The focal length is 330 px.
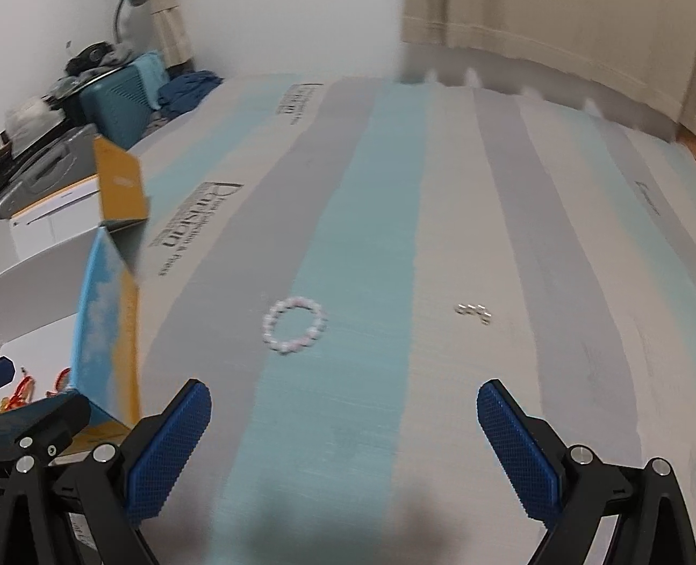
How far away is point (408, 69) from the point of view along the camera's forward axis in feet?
3.17

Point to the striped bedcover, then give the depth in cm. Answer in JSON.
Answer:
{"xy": [446, 211], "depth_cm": 51.5}

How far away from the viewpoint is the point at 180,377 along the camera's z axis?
1.048 ft

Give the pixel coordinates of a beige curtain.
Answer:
[554,13]

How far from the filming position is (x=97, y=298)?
0.27 meters

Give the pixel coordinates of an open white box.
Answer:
(43, 265)

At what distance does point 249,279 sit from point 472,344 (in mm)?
284

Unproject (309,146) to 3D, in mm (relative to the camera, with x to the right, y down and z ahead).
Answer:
(-86, -303, 694)

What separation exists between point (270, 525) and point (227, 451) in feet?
0.27

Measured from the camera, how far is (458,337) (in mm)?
348

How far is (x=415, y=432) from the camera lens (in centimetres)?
27.9

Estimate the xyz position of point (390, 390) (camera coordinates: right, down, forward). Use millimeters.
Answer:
(42, 105, 310)

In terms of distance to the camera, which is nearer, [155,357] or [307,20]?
[155,357]

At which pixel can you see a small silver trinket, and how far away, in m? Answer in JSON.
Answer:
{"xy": [473, 312], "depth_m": 0.369}

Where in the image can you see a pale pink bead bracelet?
(294, 324)

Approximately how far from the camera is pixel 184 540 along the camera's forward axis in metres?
0.20

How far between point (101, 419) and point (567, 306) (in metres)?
0.54

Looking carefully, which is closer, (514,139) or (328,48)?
(514,139)

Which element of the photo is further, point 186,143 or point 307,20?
point 307,20

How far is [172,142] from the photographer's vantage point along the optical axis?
79.4 centimetres

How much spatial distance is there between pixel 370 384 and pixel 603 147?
0.98m

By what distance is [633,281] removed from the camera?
15.52 inches
